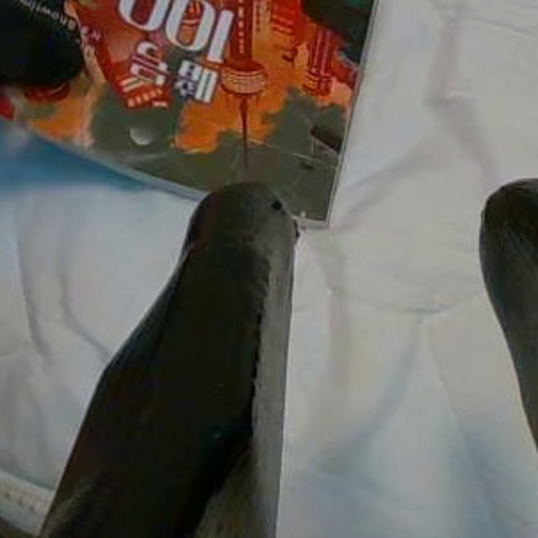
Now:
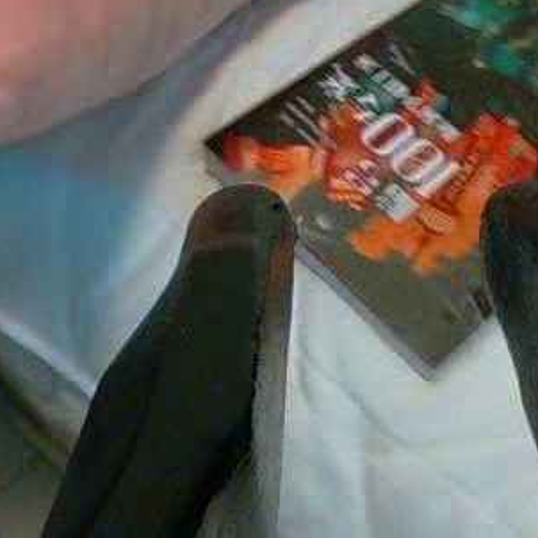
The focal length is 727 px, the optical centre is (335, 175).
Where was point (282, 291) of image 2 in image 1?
on the gripper
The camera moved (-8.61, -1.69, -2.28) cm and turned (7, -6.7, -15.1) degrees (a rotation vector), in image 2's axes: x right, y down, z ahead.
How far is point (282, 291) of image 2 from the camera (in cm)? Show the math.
In image 1: it moves with the camera, so can't triangulate
Depth by eye ≈ 9.3 cm
